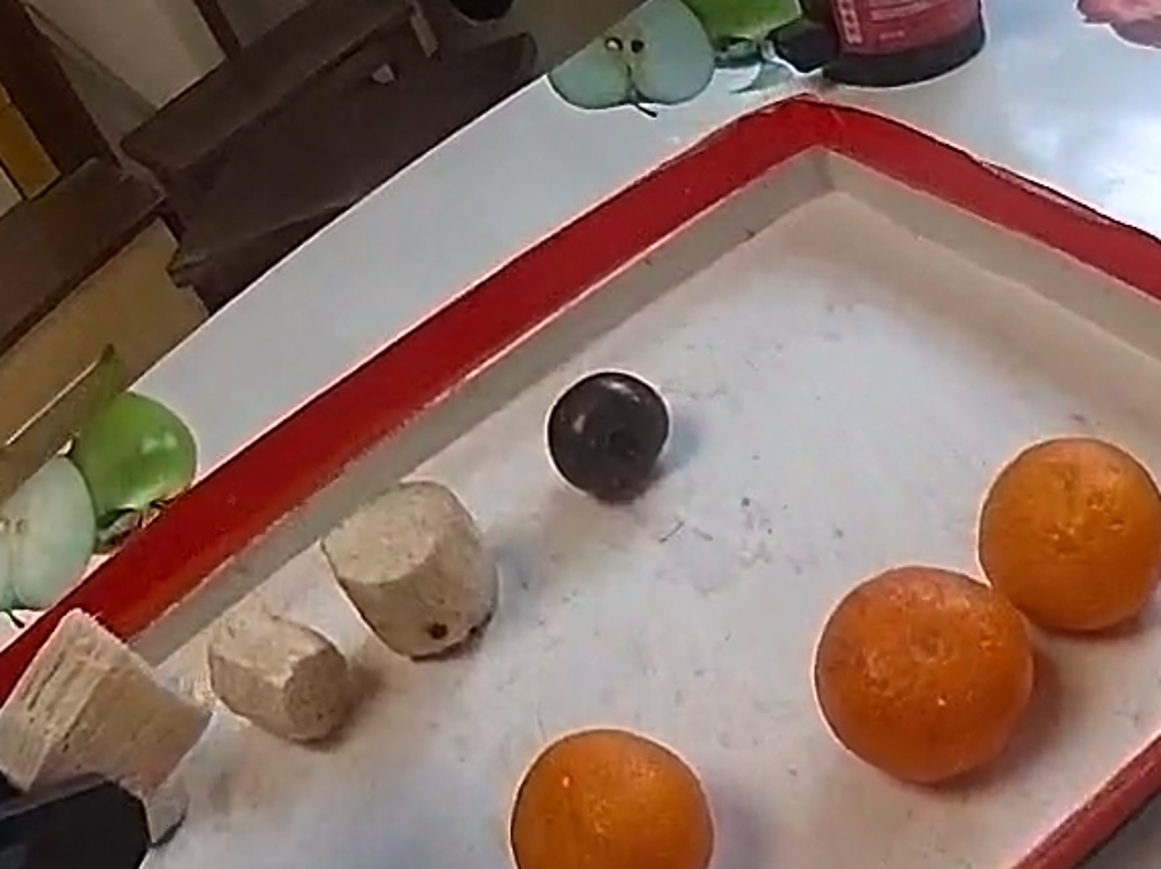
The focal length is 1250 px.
**Image-space vertical direction needed to move the block at pixel (410, 554) onto the red-rimmed white tray at pixel (860, 317): up or down?
A. up B. down**
A

**in the image, relative to the red-rimmed white tray at pixel (860, 317), is the block at pixel (410, 554) left or right?
A. left B. right**
A

**Is the block at pixel (410, 554) too wide to grasp if the fingers open to 0.02 m?
A. Yes B. No**
A

